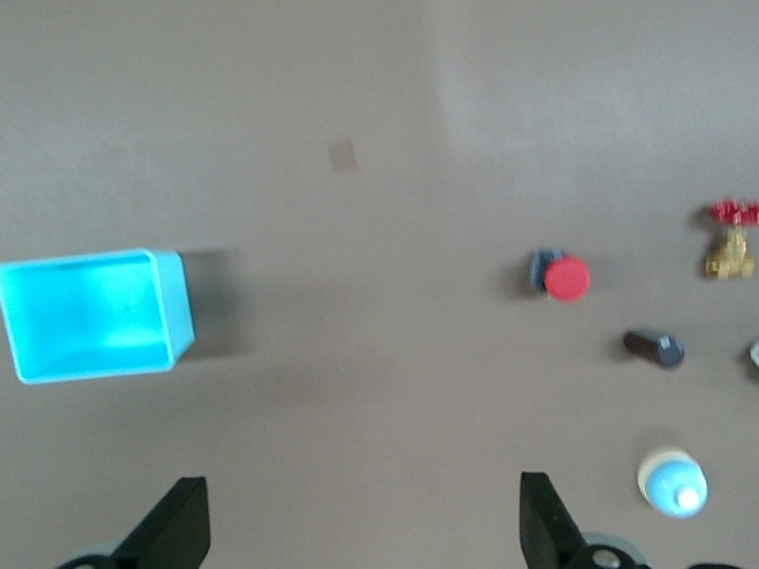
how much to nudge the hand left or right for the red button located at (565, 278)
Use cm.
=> Right: 15.2 cm
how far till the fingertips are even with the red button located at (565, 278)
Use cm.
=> 29.4 cm
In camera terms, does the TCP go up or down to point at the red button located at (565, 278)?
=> Up
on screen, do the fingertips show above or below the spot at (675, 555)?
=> Above
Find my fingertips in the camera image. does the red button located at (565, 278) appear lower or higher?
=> Higher
